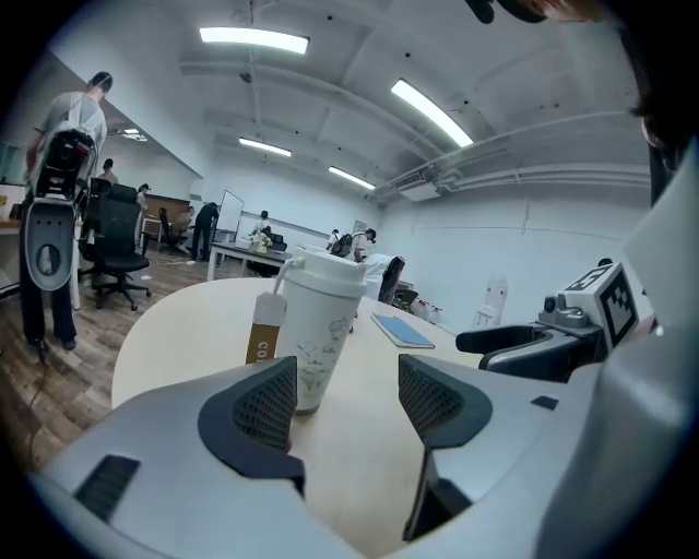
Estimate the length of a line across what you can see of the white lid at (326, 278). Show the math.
True size ~ 3.0 cm
Edges: (323, 292), (333, 256)
Apparent size = sqrt((333 - 323)**2 + (292 - 256)**2) = 37 px
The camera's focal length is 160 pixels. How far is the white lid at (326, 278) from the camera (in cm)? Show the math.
Distance = focal length * true size / apparent size = 160 * 3.0 / 37 = 13.0 cm
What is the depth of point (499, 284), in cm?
198.0
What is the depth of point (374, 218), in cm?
575.3
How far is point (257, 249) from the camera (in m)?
1.593
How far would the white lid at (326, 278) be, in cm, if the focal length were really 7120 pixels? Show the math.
Distance = focal length * true size / apparent size = 7120 * 3.0 / 37 = 577.3 cm
